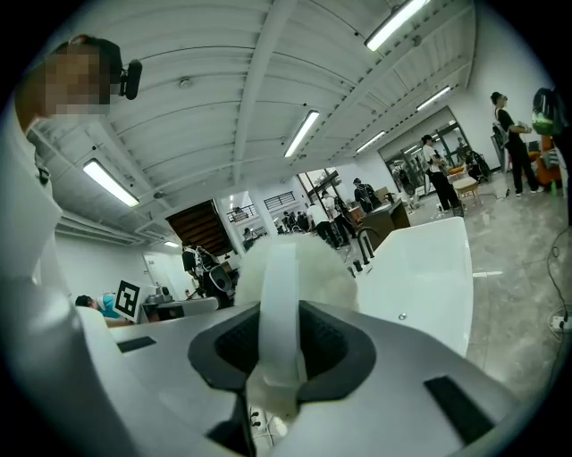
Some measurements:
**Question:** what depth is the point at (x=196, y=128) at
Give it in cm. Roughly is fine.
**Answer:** 136

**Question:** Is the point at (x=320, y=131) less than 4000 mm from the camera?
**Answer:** Yes

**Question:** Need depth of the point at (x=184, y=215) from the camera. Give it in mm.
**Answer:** 3053

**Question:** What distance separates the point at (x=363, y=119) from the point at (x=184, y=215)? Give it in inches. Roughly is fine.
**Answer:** 211

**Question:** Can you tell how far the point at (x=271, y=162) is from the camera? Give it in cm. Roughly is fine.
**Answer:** 320

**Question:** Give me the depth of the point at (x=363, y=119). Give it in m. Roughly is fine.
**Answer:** 2.63

